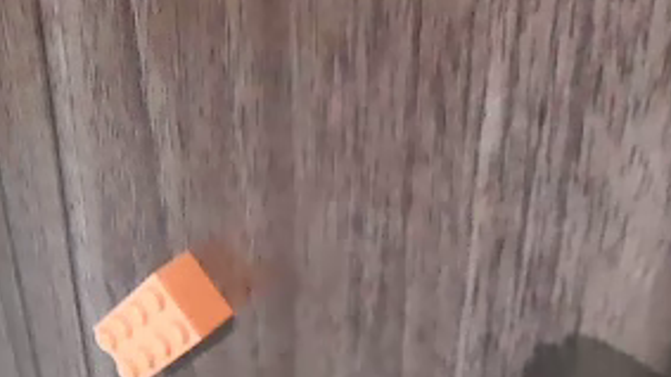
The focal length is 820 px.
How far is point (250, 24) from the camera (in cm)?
14.6
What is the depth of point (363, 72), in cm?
13.4
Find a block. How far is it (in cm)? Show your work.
Pixel: (174, 307)
Opposite edges: (138, 290), (184, 353)
Size in pixels = sqrt((184 - 138)**2 + (353 - 290)**2) = 78 px
Physical size ~ 1.7 cm
Distance from the camera = focal length * physical size / size in pixels = 820 * 1.7 / 78 = 17.9 cm
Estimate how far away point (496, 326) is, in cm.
13.6
